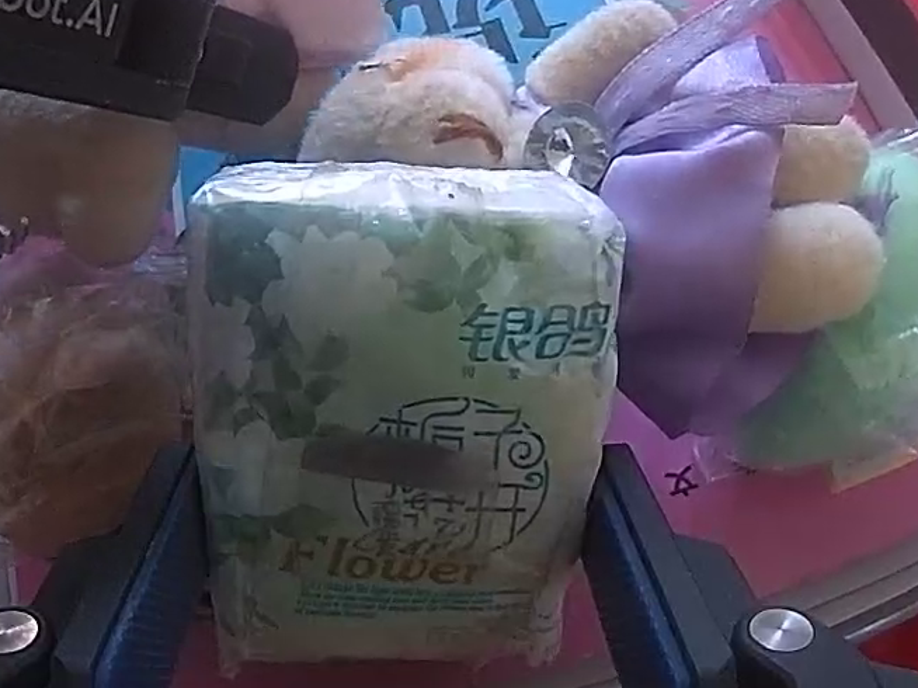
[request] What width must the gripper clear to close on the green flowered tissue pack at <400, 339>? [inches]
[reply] It measures about 2.0 inches.
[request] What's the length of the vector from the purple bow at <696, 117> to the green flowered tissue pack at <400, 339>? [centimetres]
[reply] 5.6 centimetres or so.
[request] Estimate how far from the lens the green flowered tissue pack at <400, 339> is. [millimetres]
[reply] About 99 millimetres from the camera.
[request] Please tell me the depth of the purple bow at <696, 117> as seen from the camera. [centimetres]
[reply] Its depth is about 12.1 centimetres.
